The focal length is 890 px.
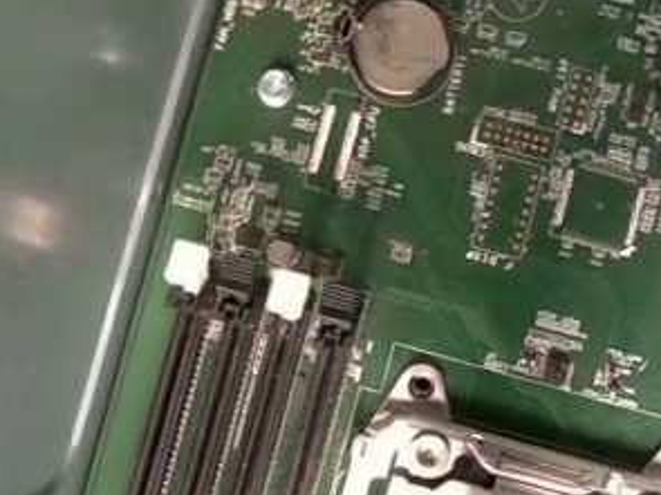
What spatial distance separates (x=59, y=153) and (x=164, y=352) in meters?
0.057

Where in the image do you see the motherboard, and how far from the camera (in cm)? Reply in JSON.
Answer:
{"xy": [610, 209], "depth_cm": 18.0}

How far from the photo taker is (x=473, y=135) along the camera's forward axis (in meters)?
0.184

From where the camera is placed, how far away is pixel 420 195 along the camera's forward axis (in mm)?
186

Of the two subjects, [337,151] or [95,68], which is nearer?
[95,68]

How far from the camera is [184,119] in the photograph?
0.636 ft

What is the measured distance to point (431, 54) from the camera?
0.591ft

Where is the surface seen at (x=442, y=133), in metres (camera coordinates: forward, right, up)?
(0.185, 0.024, 0.024)

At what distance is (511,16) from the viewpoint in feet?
0.605

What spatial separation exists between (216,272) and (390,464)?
0.174ft

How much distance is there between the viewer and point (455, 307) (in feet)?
0.603

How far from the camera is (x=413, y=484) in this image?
0.178 metres

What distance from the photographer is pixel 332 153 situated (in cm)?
18.9

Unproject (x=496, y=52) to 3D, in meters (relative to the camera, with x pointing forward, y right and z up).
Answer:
(0.184, 0.035, 0.041)

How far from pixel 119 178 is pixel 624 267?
0.336 ft

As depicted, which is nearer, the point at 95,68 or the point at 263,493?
the point at 95,68

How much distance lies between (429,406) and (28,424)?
76mm
